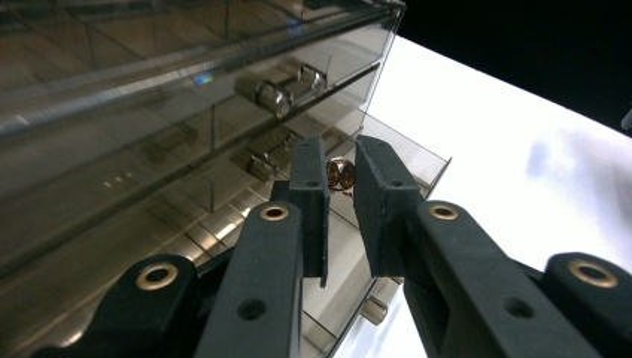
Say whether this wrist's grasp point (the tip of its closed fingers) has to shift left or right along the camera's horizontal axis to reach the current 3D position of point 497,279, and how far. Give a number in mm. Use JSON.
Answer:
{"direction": "right", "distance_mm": 21}

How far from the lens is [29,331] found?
0.284 feet

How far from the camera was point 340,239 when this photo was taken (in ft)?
0.619

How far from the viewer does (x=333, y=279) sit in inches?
6.65

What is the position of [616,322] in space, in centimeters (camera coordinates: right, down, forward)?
(4.6, 2.2, 5.0)

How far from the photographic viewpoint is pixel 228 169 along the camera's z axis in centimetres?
12.7

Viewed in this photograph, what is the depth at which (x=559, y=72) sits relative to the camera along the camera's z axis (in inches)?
23.74

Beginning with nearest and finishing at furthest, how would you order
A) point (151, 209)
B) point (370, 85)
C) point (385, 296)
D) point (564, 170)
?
point (151, 209), point (385, 296), point (370, 85), point (564, 170)

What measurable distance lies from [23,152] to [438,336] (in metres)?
0.090

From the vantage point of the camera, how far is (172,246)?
0.402ft

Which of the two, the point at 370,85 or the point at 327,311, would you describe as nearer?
the point at 327,311

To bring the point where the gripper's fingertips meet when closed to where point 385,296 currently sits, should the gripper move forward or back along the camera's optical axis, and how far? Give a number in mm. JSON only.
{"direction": "forward", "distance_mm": 38}

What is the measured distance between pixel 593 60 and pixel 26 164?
0.767m

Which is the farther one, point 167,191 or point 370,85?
point 370,85

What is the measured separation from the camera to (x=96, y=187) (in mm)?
80

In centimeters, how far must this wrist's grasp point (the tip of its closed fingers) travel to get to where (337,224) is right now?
8.8

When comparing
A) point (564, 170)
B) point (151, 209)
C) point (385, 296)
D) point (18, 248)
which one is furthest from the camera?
point (564, 170)

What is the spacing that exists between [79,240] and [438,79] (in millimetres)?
415

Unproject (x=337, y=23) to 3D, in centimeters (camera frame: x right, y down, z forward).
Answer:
(0.9, -6.8, 14.0)

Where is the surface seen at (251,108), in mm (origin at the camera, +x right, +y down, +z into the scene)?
(-24, -26, 118)

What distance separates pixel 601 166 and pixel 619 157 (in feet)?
0.160

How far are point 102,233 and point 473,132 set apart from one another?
12.91 inches

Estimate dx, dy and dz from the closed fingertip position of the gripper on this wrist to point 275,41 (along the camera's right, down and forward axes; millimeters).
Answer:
(-24, -51, 3)

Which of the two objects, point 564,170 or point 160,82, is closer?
point 160,82

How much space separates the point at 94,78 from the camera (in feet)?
0.235

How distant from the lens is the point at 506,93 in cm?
42.1

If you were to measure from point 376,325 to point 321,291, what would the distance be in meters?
0.032
